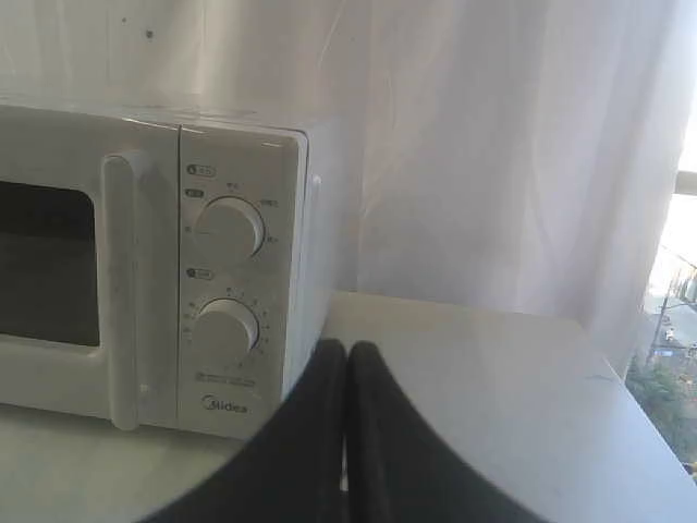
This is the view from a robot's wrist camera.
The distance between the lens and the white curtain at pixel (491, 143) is 65 centimeters.
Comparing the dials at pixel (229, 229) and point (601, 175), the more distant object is point (601, 175).
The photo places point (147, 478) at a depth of 39 centimeters.
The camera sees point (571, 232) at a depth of 67 centimeters.
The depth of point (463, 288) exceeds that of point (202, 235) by 36 centimeters.
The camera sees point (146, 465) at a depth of 40 centimeters.
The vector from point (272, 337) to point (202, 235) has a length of 9 centimeters.
